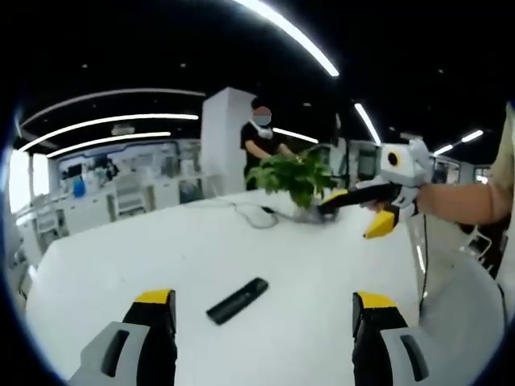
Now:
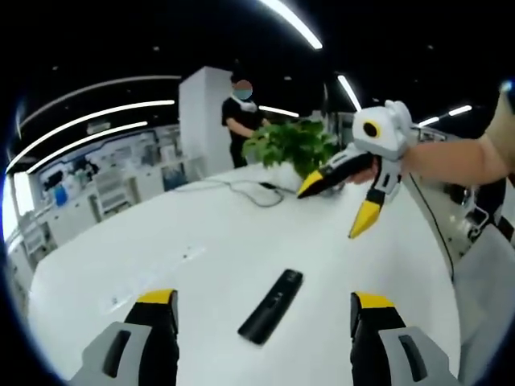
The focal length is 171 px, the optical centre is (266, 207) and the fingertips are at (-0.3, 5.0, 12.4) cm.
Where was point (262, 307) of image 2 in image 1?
[231, 299]
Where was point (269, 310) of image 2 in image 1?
[236, 303]
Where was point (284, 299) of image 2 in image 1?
[248, 298]
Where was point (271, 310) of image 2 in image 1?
[236, 303]
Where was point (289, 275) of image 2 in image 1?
[259, 282]
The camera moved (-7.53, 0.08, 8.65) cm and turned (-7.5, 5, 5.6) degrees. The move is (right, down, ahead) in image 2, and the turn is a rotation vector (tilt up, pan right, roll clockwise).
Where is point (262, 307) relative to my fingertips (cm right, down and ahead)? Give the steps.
In image 1: (231, 299)
Lens distortion: too large to triangulate
Depth by eye ≈ 22.2 cm
Right of the camera ≈ -0.6 cm
Down from the camera ≈ 14.7 cm
Offset = (right, down, depth) - fingertips = (-0.6, 14.7, 22.2) - (-0.3, 5.0, 12.4) = (-0.3, 9.7, 9.8) cm
Between the fingers? no
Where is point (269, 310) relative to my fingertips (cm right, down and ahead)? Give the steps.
In image 1: (236, 303)
Lens distortion: too large to triangulate
Depth by eye ≈ 21.6 cm
Right of the camera ≈ 0.5 cm
Down from the camera ≈ 15.0 cm
Offset = (right, down, depth) - fingertips = (0.5, 15.0, 21.6) - (-0.3, 5.0, 12.4) = (0.8, 10.0, 9.2) cm
Between the fingers? no
